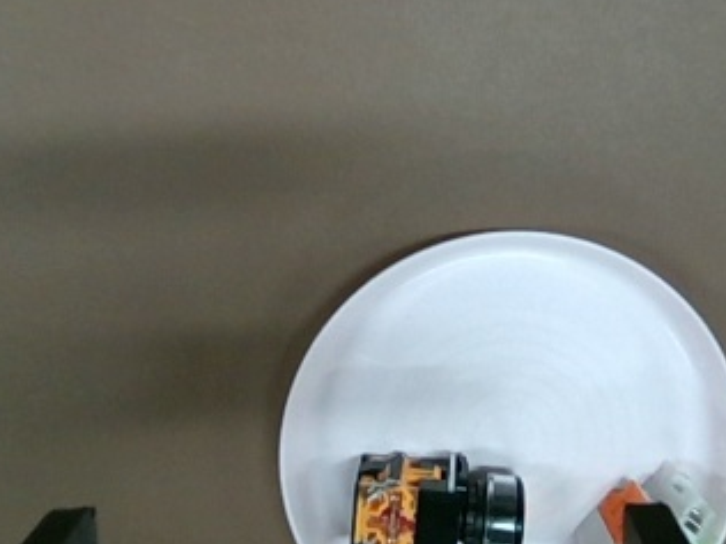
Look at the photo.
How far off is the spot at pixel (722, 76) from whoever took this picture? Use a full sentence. The estimated depth of the spot at pixel (722, 76) from the camera is 33.9 centimeters.
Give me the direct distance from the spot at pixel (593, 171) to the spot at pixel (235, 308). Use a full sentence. The real-world distance between the spot at pixel (593, 171) and the spot at pixel (235, 308) is approximately 15.4 centimeters.
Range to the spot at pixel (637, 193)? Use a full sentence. The depth of the spot at pixel (637, 193) is 35.0 centimeters.
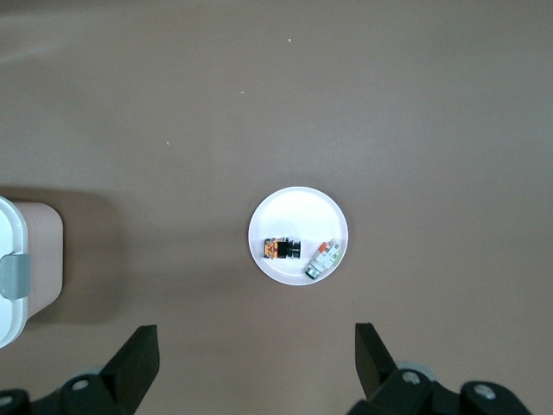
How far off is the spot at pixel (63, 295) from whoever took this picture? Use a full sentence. The estimated depth of the spot at pixel (63, 295) from the camera is 64.0 centimeters.
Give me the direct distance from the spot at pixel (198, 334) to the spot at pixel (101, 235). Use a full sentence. The real-world distance between the spot at pixel (198, 334) and the spot at pixel (101, 235) is approximately 26.5 centimeters.
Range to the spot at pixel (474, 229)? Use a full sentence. The depth of the spot at pixel (474, 229) is 63.7 centimeters.
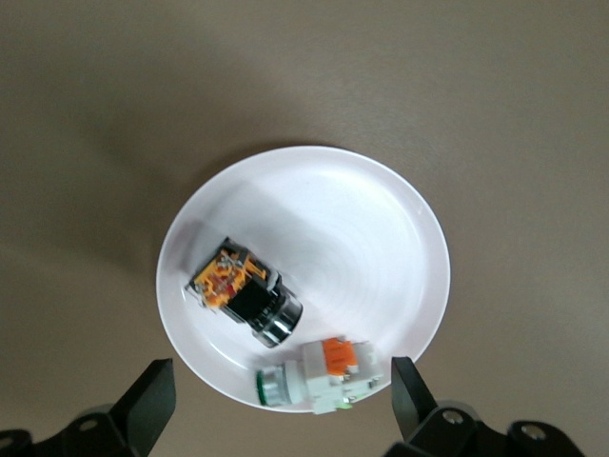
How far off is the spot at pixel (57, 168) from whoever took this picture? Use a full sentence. The estimated depth of the spot at pixel (57, 168) from the camera is 21.3 centimeters.
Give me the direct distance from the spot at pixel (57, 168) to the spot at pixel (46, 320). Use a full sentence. The real-world distance between the spot at pixel (57, 168) and the spot at pixel (46, 320) is approximately 10.3 centimeters.
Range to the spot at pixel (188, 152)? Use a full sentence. The depth of the spot at pixel (188, 152) is 21.7 centimeters.
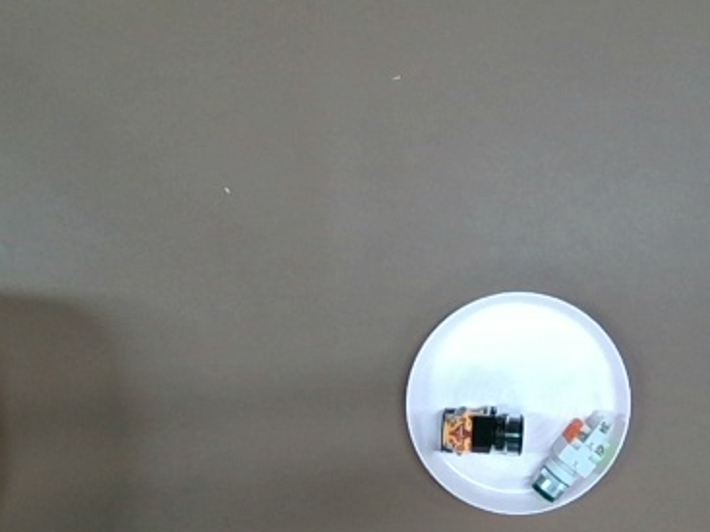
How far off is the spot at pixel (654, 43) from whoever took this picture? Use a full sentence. The estimated depth of the spot at pixel (654, 43) from the camera is 60.7 centimeters.
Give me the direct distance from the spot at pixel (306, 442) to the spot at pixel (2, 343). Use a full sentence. The real-world distance between the spot at pixel (306, 442) and the spot at pixel (2, 343) is approximately 26.9 centimeters.
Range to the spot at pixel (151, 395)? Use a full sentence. The depth of the spot at pixel (151, 395) is 65.4 centimeters.
